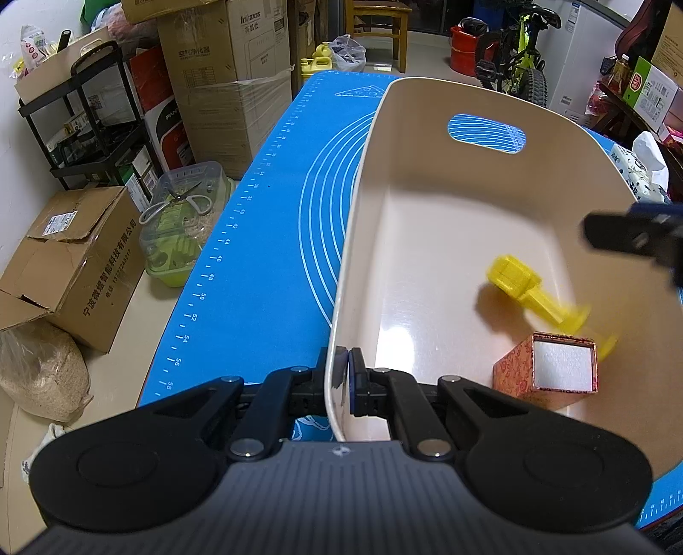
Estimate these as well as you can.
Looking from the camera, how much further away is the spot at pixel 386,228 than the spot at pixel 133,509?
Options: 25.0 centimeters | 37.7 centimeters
25.0 centimeters
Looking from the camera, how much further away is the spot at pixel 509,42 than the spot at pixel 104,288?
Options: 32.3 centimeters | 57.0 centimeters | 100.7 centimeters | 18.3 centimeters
32.3 centimeters
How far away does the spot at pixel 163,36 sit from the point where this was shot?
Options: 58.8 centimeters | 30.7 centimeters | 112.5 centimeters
58.8 centimeters
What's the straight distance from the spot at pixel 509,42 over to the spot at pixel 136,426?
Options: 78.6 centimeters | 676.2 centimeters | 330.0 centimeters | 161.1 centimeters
161.1 centimeters
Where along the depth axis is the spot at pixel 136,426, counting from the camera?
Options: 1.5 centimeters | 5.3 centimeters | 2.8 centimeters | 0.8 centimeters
5.3 centimeters
